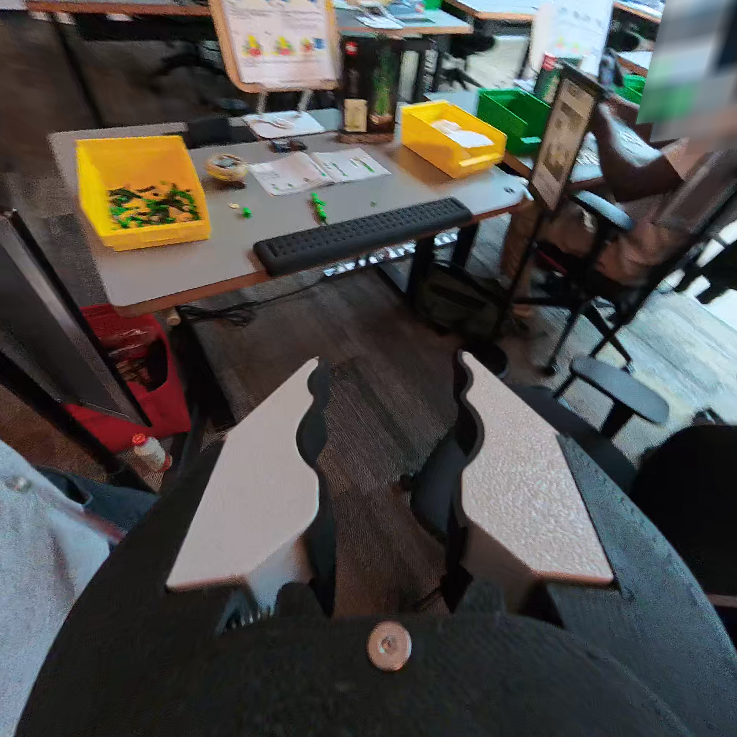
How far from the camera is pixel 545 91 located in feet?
5.258

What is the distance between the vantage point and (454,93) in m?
1.631

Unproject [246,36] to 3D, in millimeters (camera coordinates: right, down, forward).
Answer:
(-320, -890, 1075)

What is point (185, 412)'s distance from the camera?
1298mm

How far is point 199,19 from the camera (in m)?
1.948

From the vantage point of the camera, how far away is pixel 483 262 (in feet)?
7.037

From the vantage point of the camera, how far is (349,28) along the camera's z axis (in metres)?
2.200

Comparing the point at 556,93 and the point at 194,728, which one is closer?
the point at 194,728

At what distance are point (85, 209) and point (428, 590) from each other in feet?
4.137

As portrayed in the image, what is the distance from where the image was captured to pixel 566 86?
3.162 ft

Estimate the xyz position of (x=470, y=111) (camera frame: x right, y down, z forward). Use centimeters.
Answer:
(42.4, -103.9, 153.1)

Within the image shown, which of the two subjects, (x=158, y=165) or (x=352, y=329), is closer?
(x=158, y=165)

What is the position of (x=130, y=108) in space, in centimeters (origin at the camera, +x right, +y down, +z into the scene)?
(-168.3, -184.5, 288.2)

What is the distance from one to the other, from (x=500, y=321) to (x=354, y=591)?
111.6cm

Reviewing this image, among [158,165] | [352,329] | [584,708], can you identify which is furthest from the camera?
[352,329]

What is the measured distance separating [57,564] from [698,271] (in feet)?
5.629

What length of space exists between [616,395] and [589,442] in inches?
6.29

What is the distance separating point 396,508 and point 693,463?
84.4 centimetres

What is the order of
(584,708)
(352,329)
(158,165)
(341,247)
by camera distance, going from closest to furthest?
(584,708) < (341,247) < (158,165) < (352,329)

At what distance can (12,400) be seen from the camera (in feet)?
4.559

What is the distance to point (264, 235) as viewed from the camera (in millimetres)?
930

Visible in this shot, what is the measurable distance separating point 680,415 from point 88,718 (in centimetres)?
210.9
